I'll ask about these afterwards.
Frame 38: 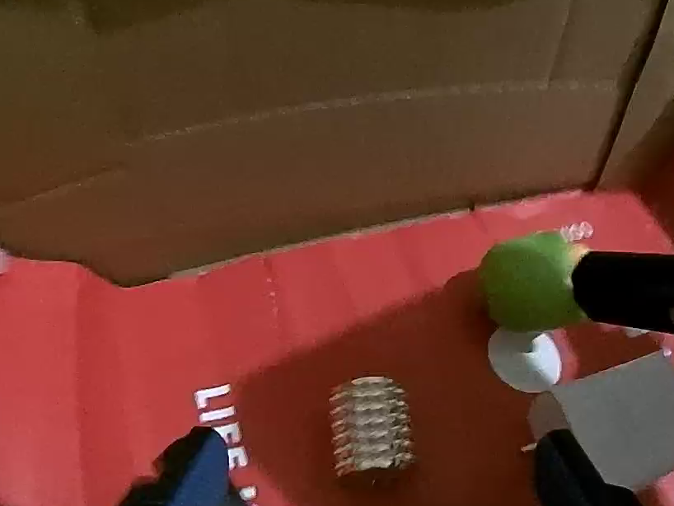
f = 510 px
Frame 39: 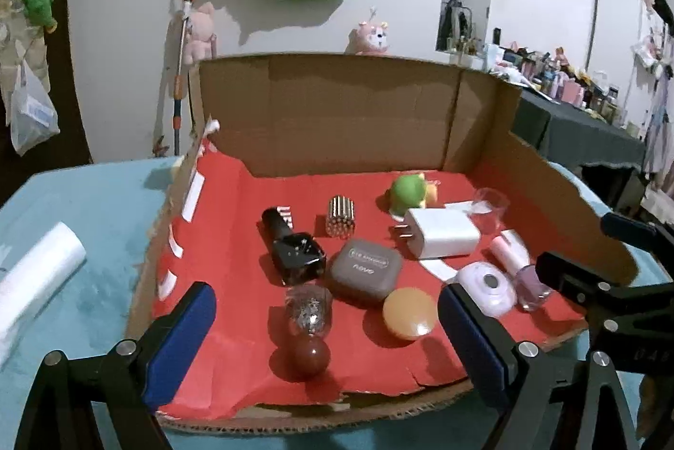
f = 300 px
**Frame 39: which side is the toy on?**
left

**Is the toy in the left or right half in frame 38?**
right

